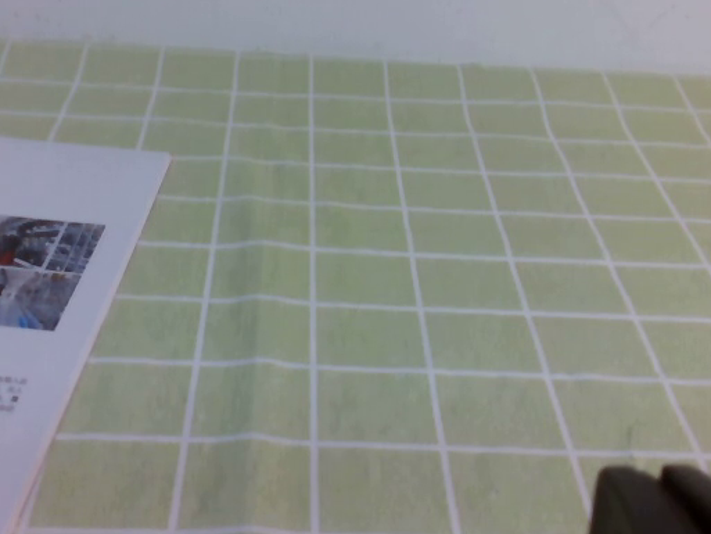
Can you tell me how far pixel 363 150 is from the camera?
493mm

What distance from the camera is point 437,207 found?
1.488ft

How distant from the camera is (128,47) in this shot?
22.34 inches

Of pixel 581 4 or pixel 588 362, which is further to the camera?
pixel 581 4

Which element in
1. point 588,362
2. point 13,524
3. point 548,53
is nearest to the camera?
point 13,524

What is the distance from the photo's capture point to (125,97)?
516mm

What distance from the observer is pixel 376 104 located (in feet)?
1.763

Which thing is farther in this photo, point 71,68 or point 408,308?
point 71,68

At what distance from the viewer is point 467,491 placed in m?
0.308

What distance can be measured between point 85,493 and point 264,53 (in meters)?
0.368

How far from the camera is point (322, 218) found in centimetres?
43.6

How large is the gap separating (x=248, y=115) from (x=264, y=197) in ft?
0.290

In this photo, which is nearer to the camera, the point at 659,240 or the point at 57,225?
the point at 57,225

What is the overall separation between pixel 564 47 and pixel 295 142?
21.4cm

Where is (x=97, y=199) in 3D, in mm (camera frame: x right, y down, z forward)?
(-132, -35, 428)

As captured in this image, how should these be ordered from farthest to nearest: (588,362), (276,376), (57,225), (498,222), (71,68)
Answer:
(71,68), (498,222), (57,225), (588,362), (276,376)

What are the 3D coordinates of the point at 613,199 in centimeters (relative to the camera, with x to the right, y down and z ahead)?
(14.2, -3.7, 47.6)

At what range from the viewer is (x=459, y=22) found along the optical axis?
22.60 inches

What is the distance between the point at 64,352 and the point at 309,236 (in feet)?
0.447

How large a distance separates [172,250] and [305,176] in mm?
97

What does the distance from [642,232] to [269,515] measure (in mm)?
264

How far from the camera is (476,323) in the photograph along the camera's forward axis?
0.382m

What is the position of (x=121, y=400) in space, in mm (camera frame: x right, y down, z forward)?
(-92, 52, 325)
